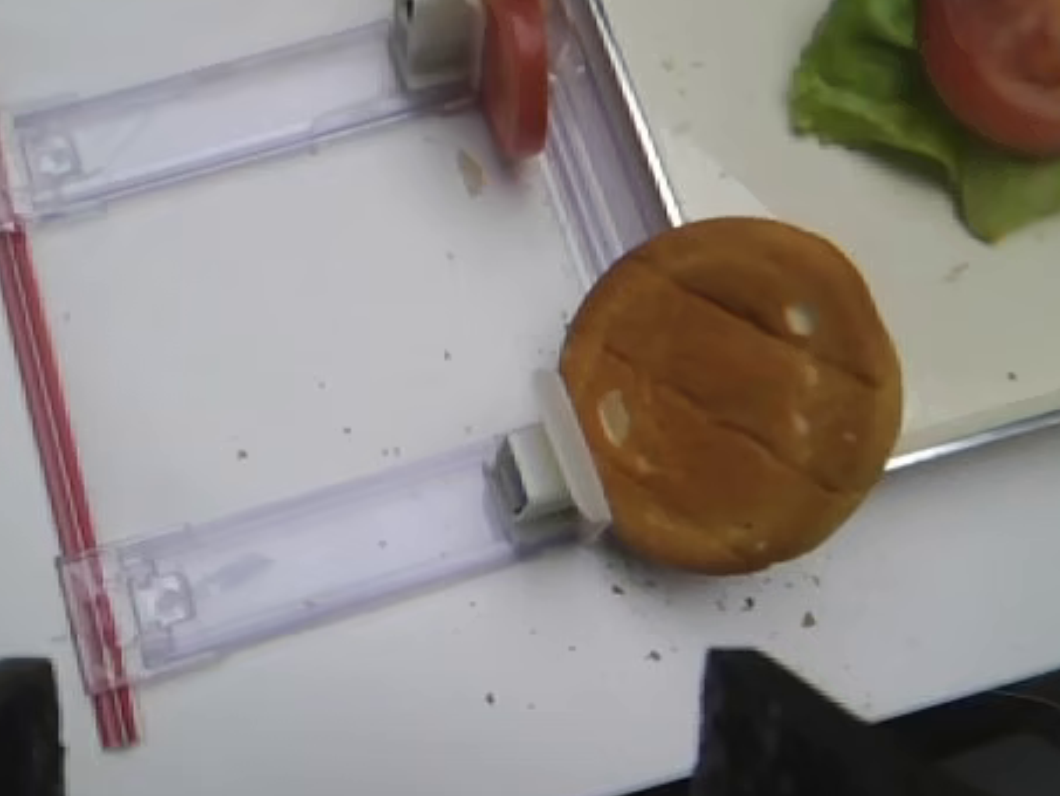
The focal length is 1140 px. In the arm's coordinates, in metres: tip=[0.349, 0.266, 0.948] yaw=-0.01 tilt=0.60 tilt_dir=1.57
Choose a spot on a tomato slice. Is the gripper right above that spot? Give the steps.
Tomato slice: pixel (1016, 31)
Going straight down, the gripper lands at: (374, 733)
Gap right in the picture: about 0.173 m
Gap up in the picture: about 0.184 m
Picture right, in the arm's axes = (cos(yaw), sin(yaw)) = (cos(-0.01), sin(-0.01)) = (1.000, -0.010)
Picture up, in the arm's axes = (-sin(yaw), cos(yaw)) = (0.010, 1.000)
Move = gap right * picture right + gap up * picture up = 0.173 * (1.000, -0.010) + 0.184 * (0.010, 1.000) = (0.175, 0.182) m
New position = tip + move = (0.349, 0.266) + (0.175, 0.182) = (0.524, 0.448) m
Length of the move = sqrt(0.175^2 + 0.182^2) = 0.252 m
Lined up (within 0.02 m)? 0.252 >= 0.02, so no
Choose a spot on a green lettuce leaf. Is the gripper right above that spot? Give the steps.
Green lettuce leaf: pixel (862, 90)
Going straight down, the gripper lands at: (374, 733)
Gap right in the picture: about 0.140 m
Gap up in the picture: about 0.179 m
Picture right, in the arm's axes = (cos(yaw), sin(yaw)) = (cos(-0.01), sin(-0.01)) = (1.000, -0.010)
Picture up, in the arm's axes = (-sin(yaw), cos(yaw)) = (0.010, 1.000)
Move = gap right * picture right + gap up * picture up = 0.140 * (1.000, -0.010) + 0.179 * (0.010, 1.000) = (0.142, 0.178) m
New position = tip + move = (0.349, 0.266) + (0.142, 0.178) = (0.491, 0.444) m
Length of the move = sqrt(0.142^2 + 0.178^2) = 0.228 m
Lined up (within 0.02 m)? 0.228 >= 0.02, so no
